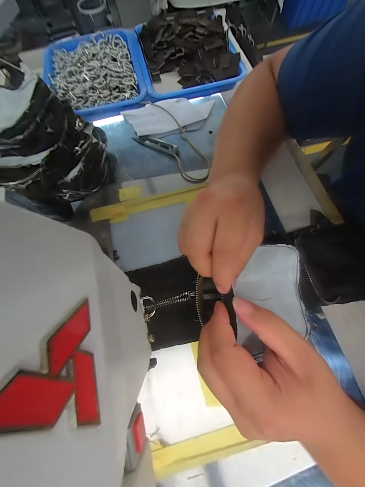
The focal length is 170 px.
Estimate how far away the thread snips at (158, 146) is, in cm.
33.1
